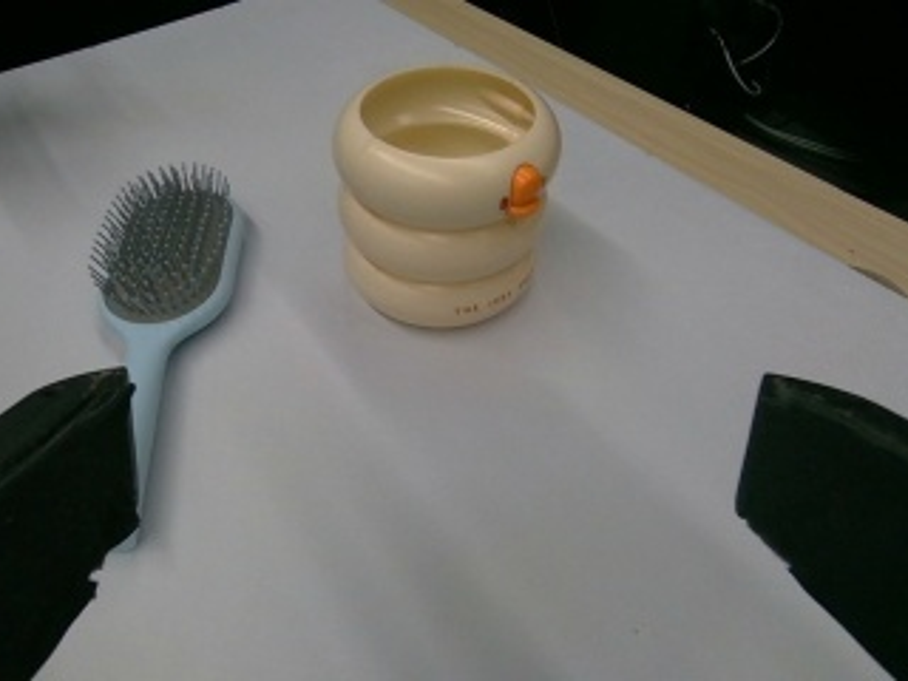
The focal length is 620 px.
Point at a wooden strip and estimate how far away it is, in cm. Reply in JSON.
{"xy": [903, 256], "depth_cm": 36.7}
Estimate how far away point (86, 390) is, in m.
0.08
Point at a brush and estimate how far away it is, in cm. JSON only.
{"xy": [168, 242], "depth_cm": 33.4}
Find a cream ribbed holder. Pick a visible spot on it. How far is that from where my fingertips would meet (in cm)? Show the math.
Where the fingertips would meet: at (422, 376), depth ≈ 11.2 cm
Cream ribbed holder: at (446, 140), depth ≈ 32.5 cm
Ahead = object depth - fingertip depth = 32.5 - 11.2 = 21.3 cm
Right of the fingertips ≈ 3.0 cm
Down from the fingertips ≈ -11.2 cm
Distance = √(ahead² + right² + down²) = √(21.3² + 3.0² + (-11.2)²) = 24.3 cm
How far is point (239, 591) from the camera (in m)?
0.24
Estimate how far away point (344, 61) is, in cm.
51.0
